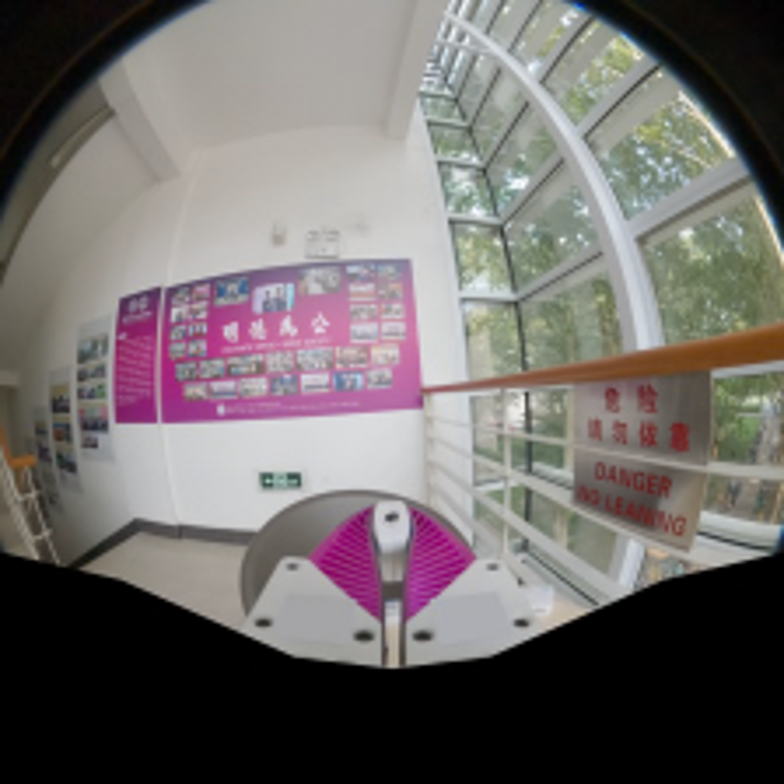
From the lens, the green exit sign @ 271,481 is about 2169 mm away.
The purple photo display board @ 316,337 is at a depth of 2234 mm.
